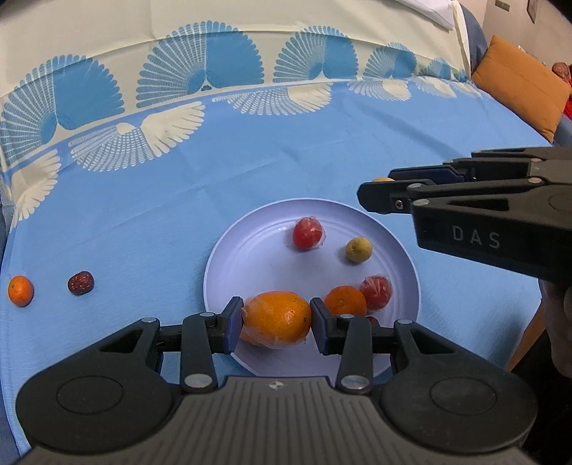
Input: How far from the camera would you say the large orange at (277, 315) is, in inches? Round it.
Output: 5 inches
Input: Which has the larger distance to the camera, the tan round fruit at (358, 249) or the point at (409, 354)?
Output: the tan round fruit at (358, 249)
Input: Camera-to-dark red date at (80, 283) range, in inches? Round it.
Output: 9 inches
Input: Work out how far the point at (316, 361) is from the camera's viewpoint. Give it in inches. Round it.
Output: 8 inches
